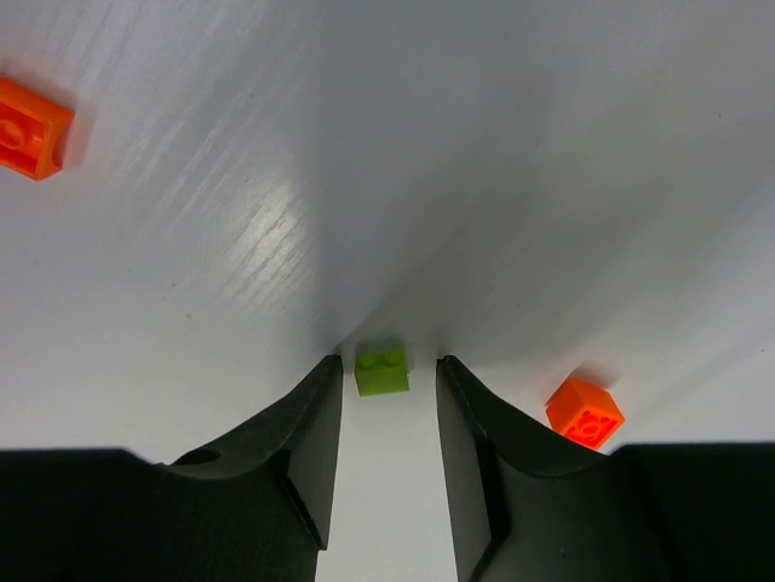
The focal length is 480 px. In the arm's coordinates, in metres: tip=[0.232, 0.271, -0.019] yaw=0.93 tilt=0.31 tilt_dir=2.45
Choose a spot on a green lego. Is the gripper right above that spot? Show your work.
Green lego: pixel (380, 372)
Where the gripper would land: (387, 366)
Error right in the picture ≈ -0.002 m
Error up in the picture ≈ 0.001 m
Picture right, in the arm's axes = (cos(yaw), sin(yaw)) = (cos(0.93), sin(0.93)) = (0.598, 0.802)
Picture up, in the arm's axes = (-sin(yaw), cos(yaw)) = (-0.802, 0.598)
Move = error right · picture right + error up · picture up = -0.002 · (0.598, 0.802) + 0.001 · (-0.802, 0.598) = (-0.002, -0.001) m
Target = tip + move = (0.232, 0.271) + (-0.002, -0.001) = (0.230, 0.270) m
Distance to move = √((-0.002)² + (-0.001)²) = 0.002 m
Lined up (within 0.02 m)? 0.002 < 0.02, so yes
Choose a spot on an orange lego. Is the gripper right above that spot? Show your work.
Orange lego: pixel (33, 124)
Where the gripper would land: (387, 366)
Error right in the picture ≈ -0.078 m
Error up in the picture ≈ 0.074 m
Picture right, in the arm's axes = (cos(yaw), sin(yaw)) = (cos(0.93), sin(0.93)) = (0.598, 0.802)
Picture up, in the arm's axes = (-sin(yaw), cos(yaw)) = (-0.802, 0.598)
Move = error right · picture right + error up · picture up = -0.078 · (0.598, 0.802) + 0.074 · (-0.802, 0.598) = (-0.106, -0.018) m
Target = tip + move = (0.232, 0.271) + (-0.106, -0.018) = (0.126, 0.253) m
Distance to move = √((-0.106)² + (-0.018)²) = 0.108 m
Lined up (within 0.02 m)? 0.108 ≥ 0.02, so no
